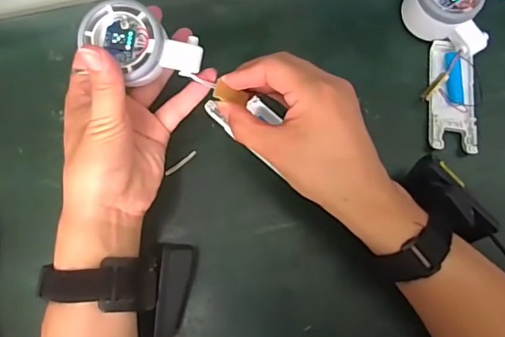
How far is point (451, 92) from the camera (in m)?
0.41
